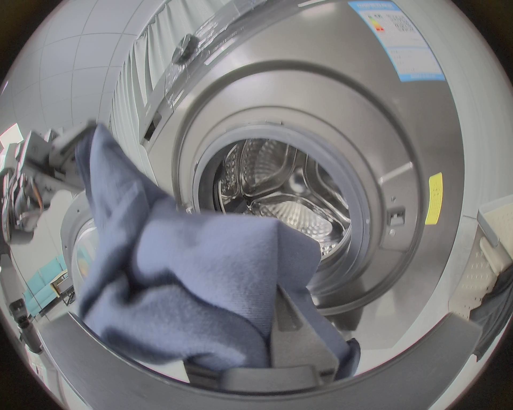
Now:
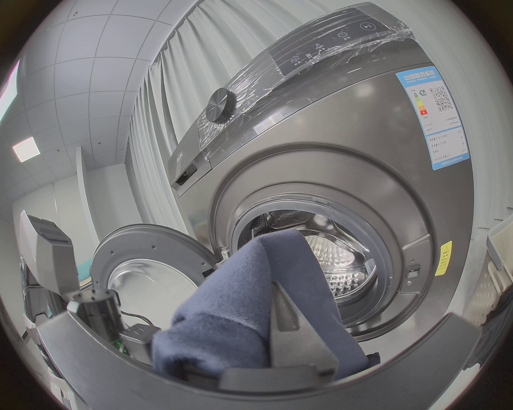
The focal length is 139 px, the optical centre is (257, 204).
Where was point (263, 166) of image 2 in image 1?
[220, 97]
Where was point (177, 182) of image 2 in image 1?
[145, 138]
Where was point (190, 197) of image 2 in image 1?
[156, 151]
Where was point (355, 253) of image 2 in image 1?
[333, 223]
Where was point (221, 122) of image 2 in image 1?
[183, 63]
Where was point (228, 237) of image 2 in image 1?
[190, 188]
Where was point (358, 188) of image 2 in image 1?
[320, 104]
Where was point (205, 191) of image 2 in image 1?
[168, 139]
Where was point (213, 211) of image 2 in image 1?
[176, 161]
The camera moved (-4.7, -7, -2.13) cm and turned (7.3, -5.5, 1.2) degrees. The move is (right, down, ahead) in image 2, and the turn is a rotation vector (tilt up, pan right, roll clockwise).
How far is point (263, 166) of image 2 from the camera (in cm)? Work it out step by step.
Same point in image 1: (220, 97)
Lens distortion: too large to triangulate
Depth by eye: about 20.5 cm
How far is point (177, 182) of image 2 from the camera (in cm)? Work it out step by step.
Same point in image 1: (145, 138)
Lens distortion: too large to triangulate
Depth by eye: about 35.3 cm
